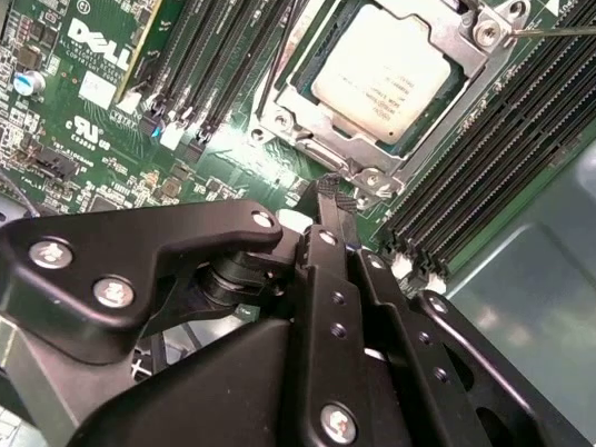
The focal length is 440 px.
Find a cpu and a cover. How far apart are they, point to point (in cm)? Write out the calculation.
Cpu: at (383, 71), depth ≈ 16.7 cm
Cover: at (472, 43), depth ≈ 16.3 cm
Gap across the image ≈ 3.4 cm
Depth gap = 16.7 - 16.3 = 0.4 cm
Distance = √(gap across the image² + depth gap²) = √(3.4² + 0.4²) = 3.4 cm
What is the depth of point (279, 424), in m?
0.07
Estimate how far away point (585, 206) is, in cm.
17.1
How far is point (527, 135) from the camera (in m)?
0.18
